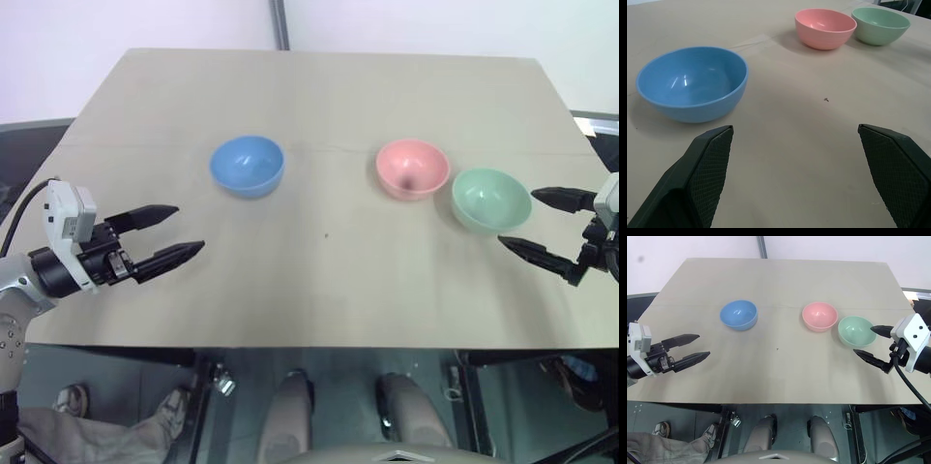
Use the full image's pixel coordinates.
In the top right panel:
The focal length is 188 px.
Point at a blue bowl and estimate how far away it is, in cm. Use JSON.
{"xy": [693, 81], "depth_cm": 28.7}
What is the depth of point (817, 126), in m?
0.256
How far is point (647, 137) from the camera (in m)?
0.225
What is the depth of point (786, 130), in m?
0.247
